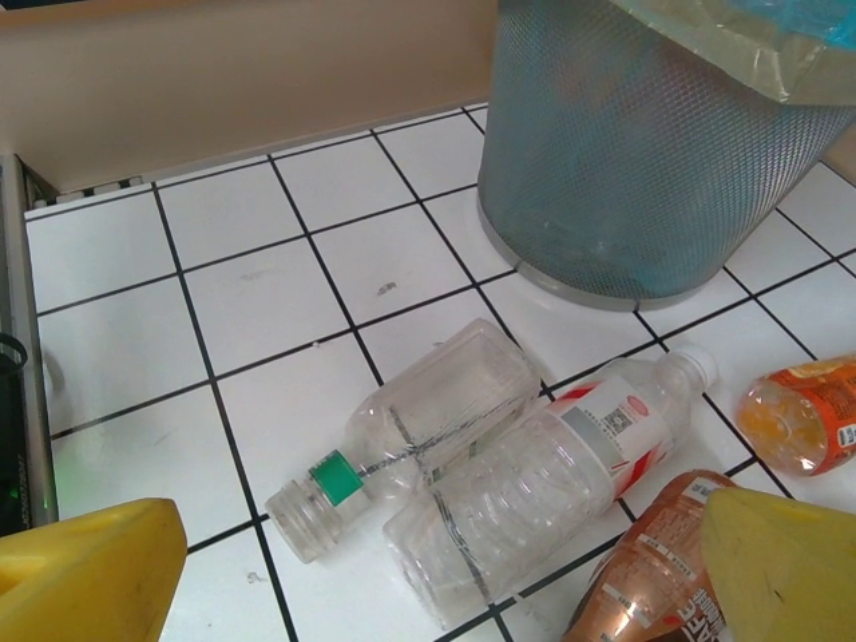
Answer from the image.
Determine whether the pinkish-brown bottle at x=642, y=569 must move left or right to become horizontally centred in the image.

left

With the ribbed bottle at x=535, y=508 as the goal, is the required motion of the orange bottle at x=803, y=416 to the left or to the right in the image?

left

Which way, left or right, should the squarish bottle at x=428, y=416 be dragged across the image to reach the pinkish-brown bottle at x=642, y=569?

right

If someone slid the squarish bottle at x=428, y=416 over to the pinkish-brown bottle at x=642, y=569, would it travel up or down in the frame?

down

